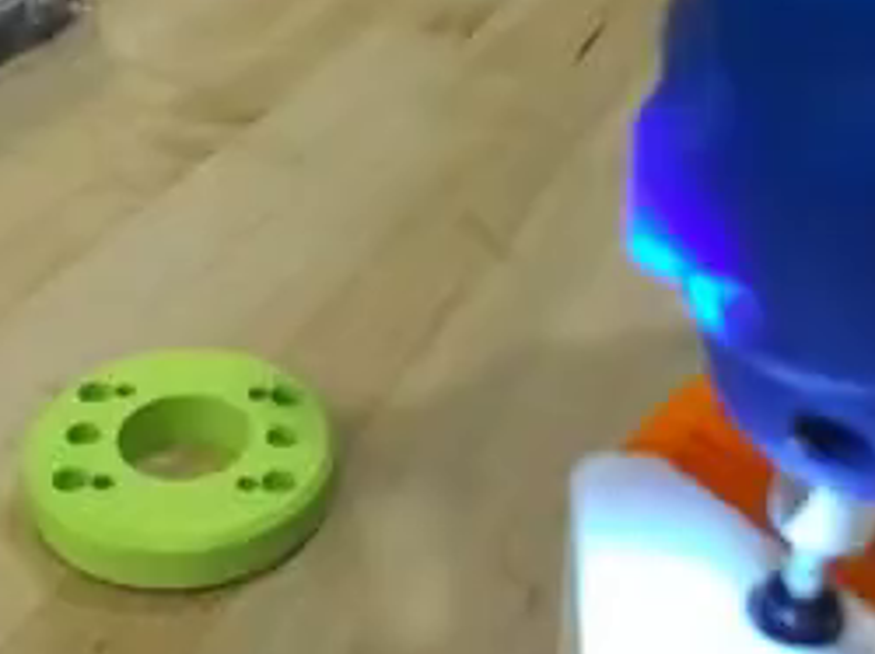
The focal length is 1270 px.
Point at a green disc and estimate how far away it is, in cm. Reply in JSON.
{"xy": [183, 445], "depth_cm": 39.5}
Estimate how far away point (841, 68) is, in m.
0.101
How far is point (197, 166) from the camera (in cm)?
54.3
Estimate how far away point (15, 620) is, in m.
0.343
